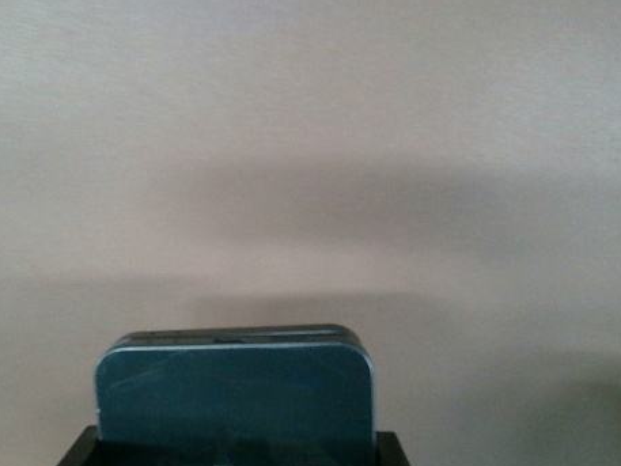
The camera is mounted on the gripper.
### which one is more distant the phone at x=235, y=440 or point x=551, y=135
Point x=551, y=135

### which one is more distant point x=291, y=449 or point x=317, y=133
Point x=317, y=133

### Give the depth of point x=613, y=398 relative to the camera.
237mm

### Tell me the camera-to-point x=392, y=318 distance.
221mm

